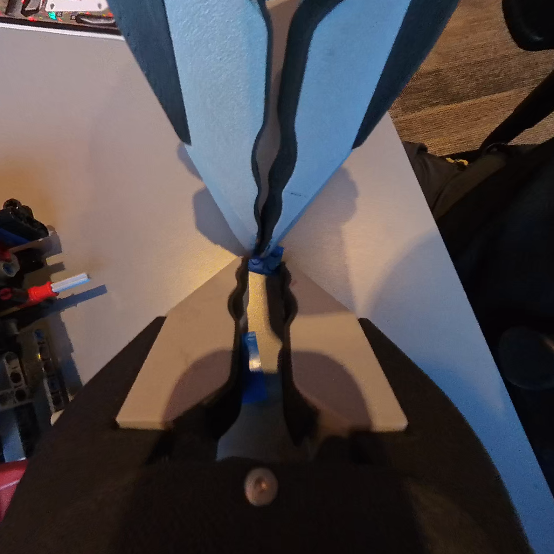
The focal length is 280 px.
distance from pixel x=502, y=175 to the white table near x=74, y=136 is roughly 290 millimeters
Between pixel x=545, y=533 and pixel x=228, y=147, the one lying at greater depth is pixel x=545, y=533.
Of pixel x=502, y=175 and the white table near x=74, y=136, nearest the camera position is the white table near x=74, y=136.
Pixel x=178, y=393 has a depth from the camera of 68 millimeters.
